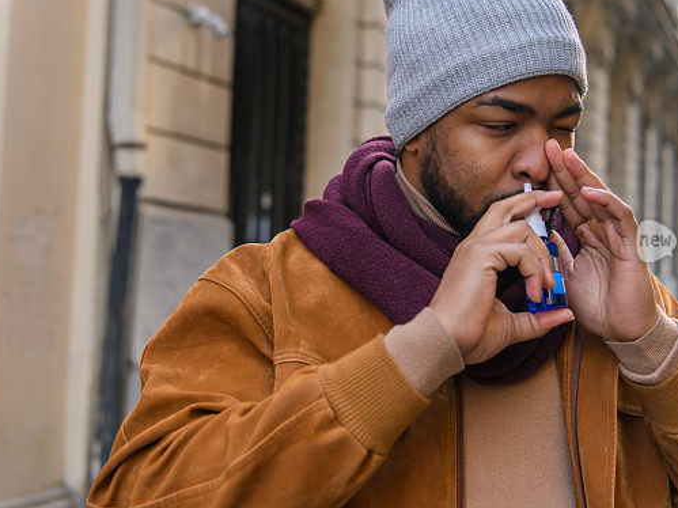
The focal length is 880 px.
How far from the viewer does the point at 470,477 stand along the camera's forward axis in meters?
1.39

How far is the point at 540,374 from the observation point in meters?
1.46

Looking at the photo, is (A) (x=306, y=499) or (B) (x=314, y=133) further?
(B) (x=314, y=133)

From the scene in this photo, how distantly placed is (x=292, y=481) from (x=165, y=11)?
5.42 metres

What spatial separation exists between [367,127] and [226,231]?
2149 mm

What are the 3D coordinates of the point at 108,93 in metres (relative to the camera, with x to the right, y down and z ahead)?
(-1.55, -1.09, 6.04)

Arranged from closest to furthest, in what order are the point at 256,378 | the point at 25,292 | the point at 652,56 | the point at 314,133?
the point at 256,378
the point at 25,292
the point at 314,133
the point at 652,56

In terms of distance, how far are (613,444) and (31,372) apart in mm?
4980

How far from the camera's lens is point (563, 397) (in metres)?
1.45

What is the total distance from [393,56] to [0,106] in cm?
440

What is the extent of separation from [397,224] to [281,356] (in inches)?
11.8

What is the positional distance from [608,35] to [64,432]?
13.2 metres

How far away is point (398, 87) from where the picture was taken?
1.58m

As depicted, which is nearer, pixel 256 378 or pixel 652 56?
pixel 256 378

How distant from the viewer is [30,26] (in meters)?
5.65

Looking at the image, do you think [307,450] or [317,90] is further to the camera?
[317,90]

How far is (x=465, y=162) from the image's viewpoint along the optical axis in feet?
4.76

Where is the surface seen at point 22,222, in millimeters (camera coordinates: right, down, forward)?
(-1960, -200, 5612)

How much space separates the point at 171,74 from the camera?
6.18m

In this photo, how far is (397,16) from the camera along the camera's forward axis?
63.7 inches

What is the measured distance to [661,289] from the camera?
164cm

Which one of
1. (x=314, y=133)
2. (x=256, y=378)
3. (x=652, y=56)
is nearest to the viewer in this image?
(x=256, y=378)

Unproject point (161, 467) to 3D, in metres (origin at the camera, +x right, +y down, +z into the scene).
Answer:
(-0.25, 0.31, 1.29)
